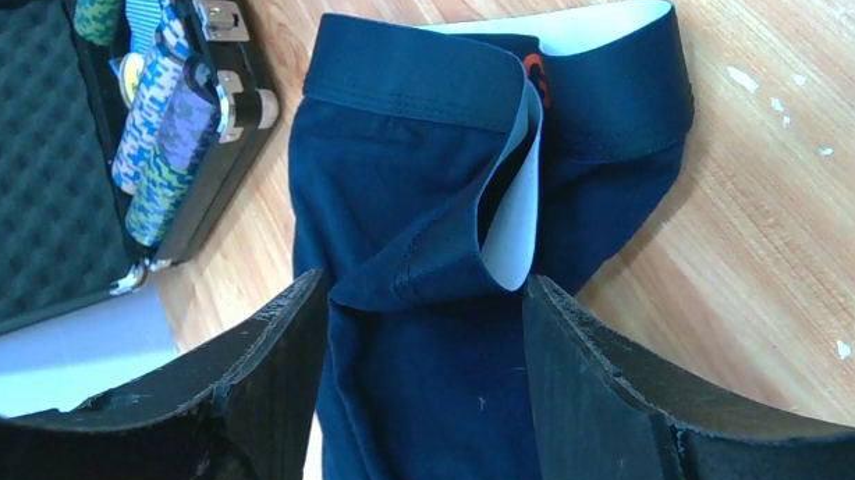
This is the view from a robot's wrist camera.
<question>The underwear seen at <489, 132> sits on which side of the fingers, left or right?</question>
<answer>The underwear seen at <489, 132>? right.</answer>
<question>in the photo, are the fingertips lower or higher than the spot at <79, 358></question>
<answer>In the photo, the fingertips appear higher than the spot at <79, 358>.</answer>
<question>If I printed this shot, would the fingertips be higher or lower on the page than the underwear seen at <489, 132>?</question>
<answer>The fingertips are lower in the shot.</answer>
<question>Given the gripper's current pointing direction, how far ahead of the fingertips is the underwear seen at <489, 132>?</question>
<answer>5.9 cm more.</answer>
